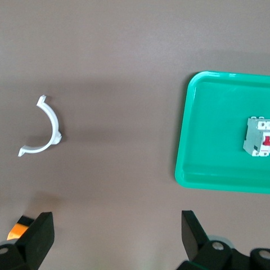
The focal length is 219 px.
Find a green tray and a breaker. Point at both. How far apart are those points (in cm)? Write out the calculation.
Green tray: at (184, 141), depth ~ 48.1 cm
Breaker: at (261, 136), depth ~ 43.3 cm
Difference across the image ~ 14.5 cm
Depth difference = 48.1 - 43.3 = 4.8 cm
Distance = sqrt(difference across the image**2 + depth difference**2) = sqrt(14.5**2 + 4.8**2) = 15.3 cm
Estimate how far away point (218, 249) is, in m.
0.100
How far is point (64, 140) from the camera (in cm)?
50.7
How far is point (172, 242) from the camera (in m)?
0.592
